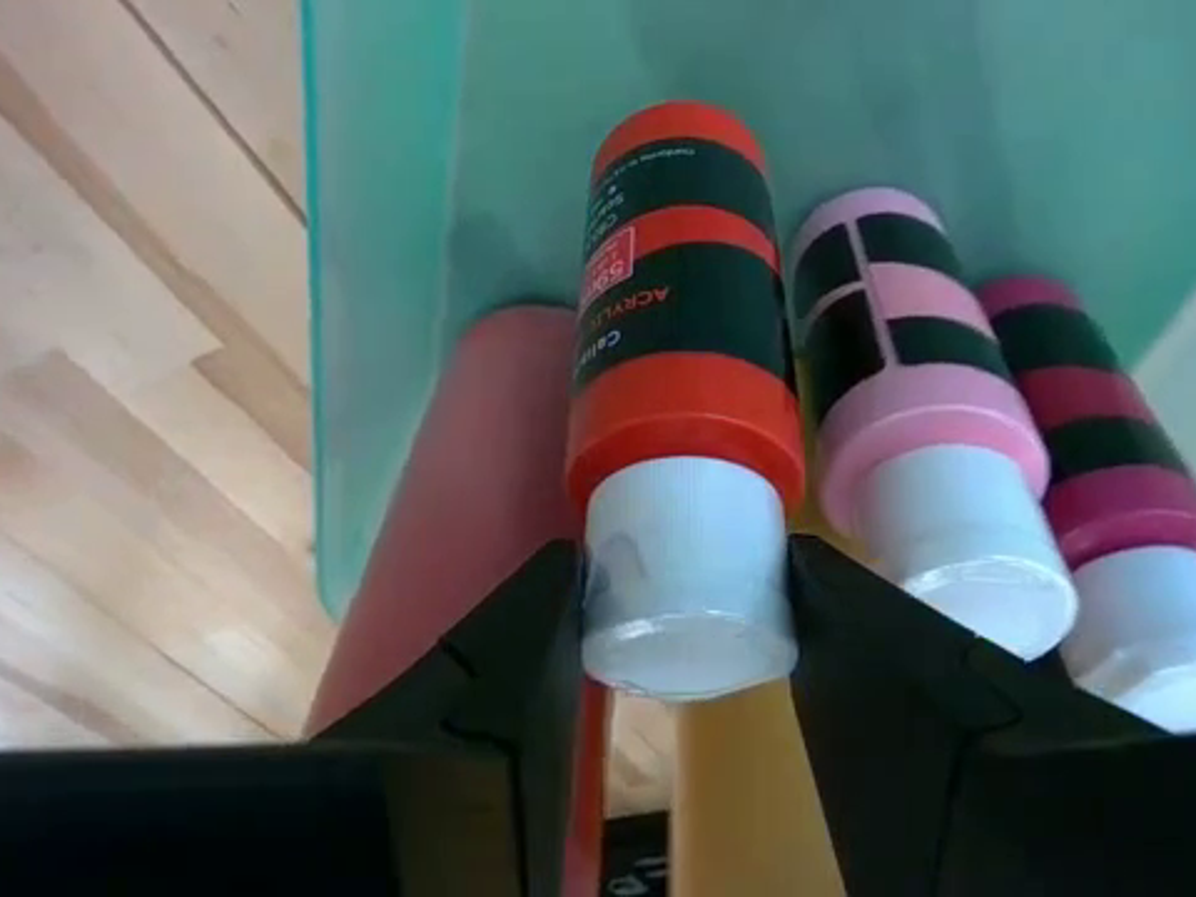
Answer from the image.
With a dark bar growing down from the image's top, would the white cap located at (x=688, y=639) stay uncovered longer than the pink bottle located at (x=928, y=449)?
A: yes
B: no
A: yes
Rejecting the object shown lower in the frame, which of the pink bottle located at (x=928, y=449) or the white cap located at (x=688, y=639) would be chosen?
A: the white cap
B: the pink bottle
B: the pink bottle
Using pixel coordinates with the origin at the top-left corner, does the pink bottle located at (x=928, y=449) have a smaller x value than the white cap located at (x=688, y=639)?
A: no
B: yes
A: no
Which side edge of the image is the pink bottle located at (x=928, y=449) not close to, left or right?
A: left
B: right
A: left
